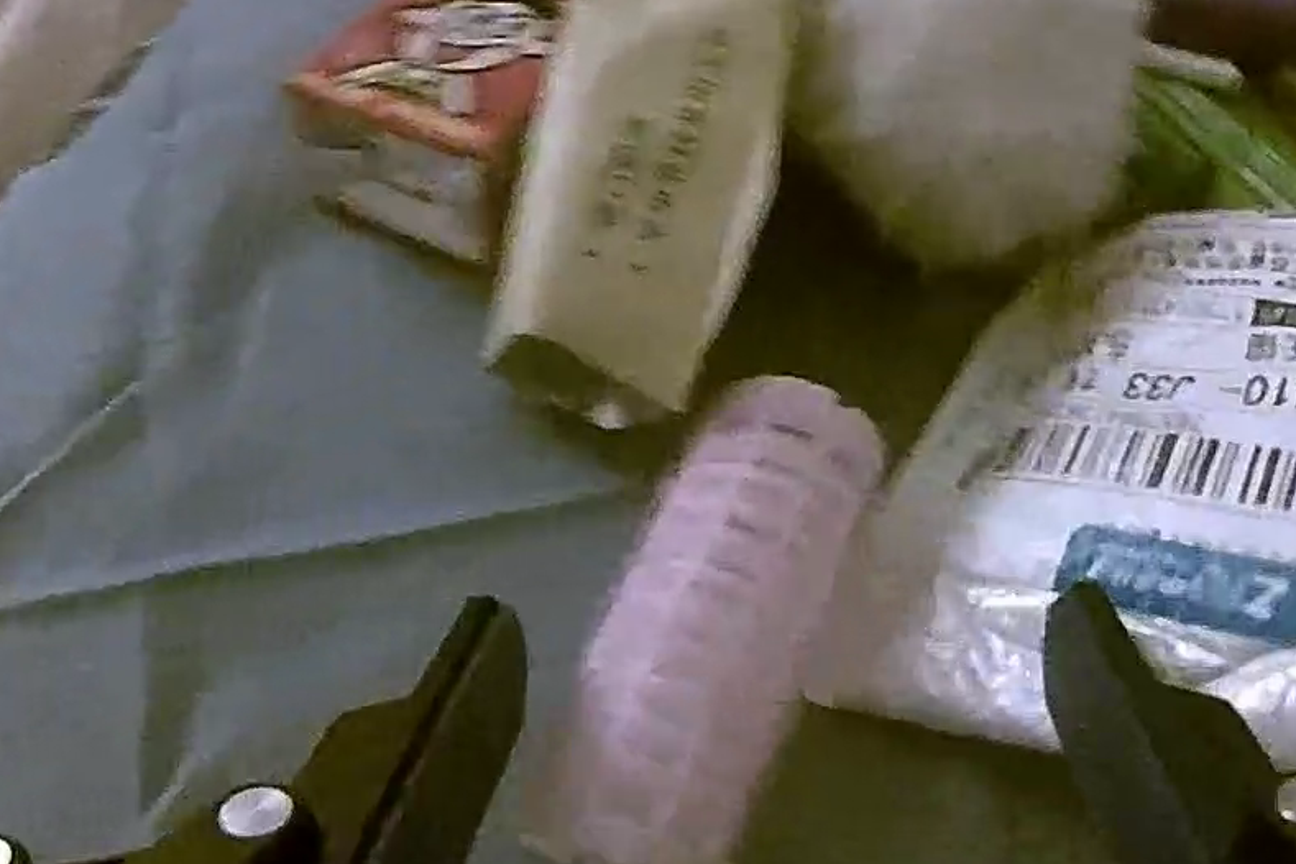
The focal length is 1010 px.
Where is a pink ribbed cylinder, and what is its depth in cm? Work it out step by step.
Location: (720, 641)
Opposite edges: (608, 594), (811, 676)
Size in the image = sqrt((811 - 608)**2 + (676 - 594)**2) = 219 px
Real size ~ 2.8 cm
Distance from the camera = focal length * real size / size in the image = 1010 * 2.8 / 219 = 12.9 cm
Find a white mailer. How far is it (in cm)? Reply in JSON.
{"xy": [1236, 510], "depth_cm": 11.3}
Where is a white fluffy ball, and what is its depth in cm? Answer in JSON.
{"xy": [973, 81], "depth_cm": 14.8}
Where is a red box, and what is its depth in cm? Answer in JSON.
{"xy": [441, 64], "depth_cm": 17.2}
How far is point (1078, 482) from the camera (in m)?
0.127
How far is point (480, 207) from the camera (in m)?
0.167
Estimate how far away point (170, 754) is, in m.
0.115
